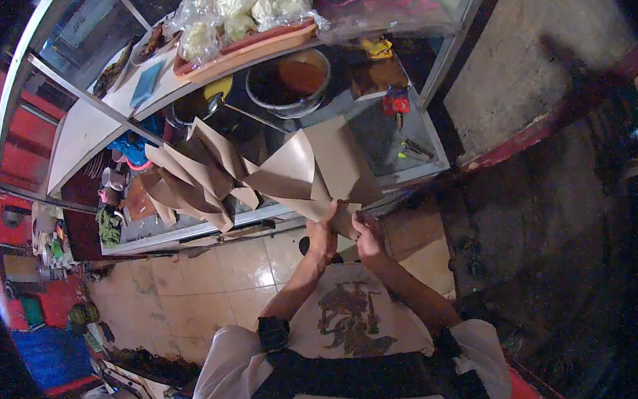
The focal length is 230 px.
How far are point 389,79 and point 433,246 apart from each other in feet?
3.715

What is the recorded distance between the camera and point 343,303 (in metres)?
0.392

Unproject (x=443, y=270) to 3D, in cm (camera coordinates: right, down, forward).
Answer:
(80.0, 47.3, 125.8)

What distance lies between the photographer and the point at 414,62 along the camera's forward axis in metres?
0.615

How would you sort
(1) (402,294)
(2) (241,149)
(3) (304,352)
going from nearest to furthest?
(3) (304,352) < (1) (402,294) < (2) (241,149)

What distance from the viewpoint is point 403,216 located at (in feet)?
4.425

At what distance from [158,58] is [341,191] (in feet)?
1.960

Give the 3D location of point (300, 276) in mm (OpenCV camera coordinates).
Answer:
(-39, 160, 446)

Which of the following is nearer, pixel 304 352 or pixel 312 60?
pixel 304 352

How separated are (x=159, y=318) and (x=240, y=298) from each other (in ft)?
3.170

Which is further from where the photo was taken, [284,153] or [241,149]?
[241,149]

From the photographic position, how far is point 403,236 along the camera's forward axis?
140.0 centimetres

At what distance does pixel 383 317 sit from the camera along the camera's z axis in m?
0.336

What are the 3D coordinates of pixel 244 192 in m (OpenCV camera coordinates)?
(-0.216, -0.018, 0.637)

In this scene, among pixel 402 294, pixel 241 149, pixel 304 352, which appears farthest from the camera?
pixel 241 149

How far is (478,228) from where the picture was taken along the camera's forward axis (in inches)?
50.95

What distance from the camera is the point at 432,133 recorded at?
60.0cm

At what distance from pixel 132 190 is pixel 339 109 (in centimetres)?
85.2

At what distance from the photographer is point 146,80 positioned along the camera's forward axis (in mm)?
348

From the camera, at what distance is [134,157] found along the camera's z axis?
589mm

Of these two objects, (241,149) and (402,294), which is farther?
(241,149)

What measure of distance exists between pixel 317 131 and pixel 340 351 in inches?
21.80

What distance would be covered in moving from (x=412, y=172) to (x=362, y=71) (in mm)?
375
